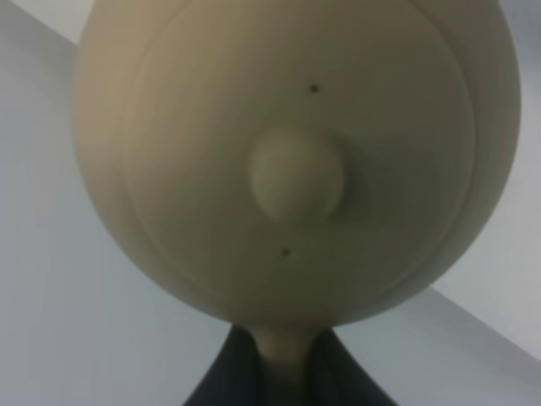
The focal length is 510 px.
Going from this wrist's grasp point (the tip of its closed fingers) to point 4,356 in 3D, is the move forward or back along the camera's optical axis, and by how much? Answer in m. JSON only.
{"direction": "forward", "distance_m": 0.170}

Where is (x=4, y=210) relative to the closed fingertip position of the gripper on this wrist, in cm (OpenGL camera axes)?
(-15.8, 2.8, -17.1)

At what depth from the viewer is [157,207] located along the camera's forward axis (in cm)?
9.3

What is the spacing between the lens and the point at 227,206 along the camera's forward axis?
0.300 ft

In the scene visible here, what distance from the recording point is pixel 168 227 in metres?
0.10

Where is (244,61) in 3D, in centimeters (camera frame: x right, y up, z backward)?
(-0.5, 2.3, -8.1)

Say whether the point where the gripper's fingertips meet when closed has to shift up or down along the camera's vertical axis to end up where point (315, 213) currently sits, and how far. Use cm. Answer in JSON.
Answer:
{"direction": "up", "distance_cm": 2.9}

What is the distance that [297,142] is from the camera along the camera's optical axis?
0.280 feet

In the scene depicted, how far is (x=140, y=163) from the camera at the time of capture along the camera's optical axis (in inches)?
3.56

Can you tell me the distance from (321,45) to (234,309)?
0.173ft

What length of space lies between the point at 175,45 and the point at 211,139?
0.052ft

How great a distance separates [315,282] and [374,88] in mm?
38

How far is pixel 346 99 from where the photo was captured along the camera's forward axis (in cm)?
8.4

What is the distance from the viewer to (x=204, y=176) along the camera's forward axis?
3.51 inches

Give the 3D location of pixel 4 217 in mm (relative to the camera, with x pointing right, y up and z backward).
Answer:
(-154, -7, -295)

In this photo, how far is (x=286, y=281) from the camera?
3.84 inches

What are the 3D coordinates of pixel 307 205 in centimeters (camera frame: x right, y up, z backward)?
(0.6, 0.0, -8.9)

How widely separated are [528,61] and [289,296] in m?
0.15

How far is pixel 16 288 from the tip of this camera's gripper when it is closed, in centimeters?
23.1

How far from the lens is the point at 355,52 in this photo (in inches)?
3.21

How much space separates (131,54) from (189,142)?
17 millimetres

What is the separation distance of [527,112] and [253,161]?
0.579 ft
